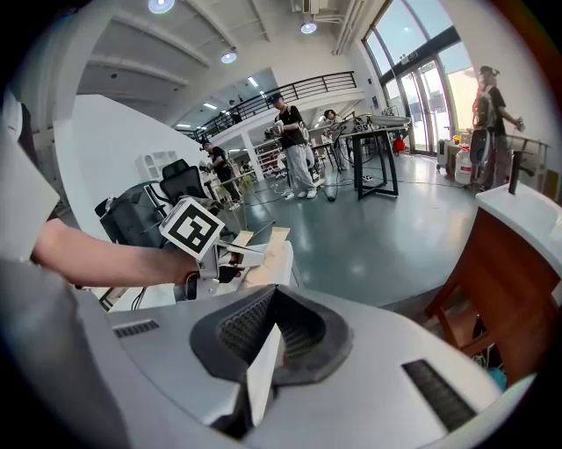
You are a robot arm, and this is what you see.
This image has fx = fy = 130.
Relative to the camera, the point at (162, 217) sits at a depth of 120.9 centimeters.
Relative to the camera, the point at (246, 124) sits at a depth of 480.8 centimeters.
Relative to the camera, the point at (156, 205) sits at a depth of 117.2 centimeters.
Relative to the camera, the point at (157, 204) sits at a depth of 118.1 centimeters.
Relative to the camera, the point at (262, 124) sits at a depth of 476.1 centimeters.
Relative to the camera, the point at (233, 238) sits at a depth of 155.8 centimeters.
